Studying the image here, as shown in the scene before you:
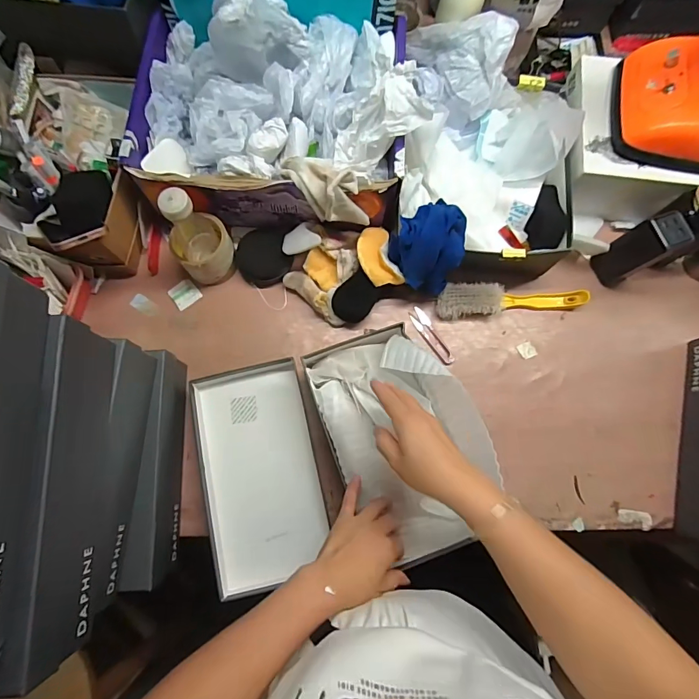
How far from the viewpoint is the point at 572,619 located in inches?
13.06

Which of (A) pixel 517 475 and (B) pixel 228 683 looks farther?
(A) pixel 517 475

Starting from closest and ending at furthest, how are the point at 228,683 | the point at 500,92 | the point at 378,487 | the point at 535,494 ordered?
the point at 228,683 < the point at 378,487 < the point at 535,494 < the point at 500,92

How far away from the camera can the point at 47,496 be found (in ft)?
1.085

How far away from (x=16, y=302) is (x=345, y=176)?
0.404m

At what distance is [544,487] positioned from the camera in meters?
0.615

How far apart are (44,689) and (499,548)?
2.372 ft

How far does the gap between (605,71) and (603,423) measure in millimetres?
551

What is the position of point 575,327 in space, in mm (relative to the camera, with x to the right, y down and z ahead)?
(366, -38, 682)

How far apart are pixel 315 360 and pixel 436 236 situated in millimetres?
247

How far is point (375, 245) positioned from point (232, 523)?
496 millimetres

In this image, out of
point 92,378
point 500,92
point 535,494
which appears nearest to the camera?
point 92,378

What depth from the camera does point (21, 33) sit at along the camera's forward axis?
611mm

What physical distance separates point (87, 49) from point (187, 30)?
0.673 ft

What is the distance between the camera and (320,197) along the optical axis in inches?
22.05

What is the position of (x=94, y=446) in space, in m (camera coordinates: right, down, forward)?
(-0.259, 0.098, 0.399)

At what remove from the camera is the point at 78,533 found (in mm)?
370

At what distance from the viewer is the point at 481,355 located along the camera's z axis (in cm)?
66.1

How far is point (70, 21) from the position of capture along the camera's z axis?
0.641 m

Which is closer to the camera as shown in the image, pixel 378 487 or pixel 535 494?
pixel 378 487

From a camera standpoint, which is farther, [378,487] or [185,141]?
[185,141]

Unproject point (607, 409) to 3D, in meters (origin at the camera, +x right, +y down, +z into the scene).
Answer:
(0.398, 0.093, 0.652)

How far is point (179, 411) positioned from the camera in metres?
0.608
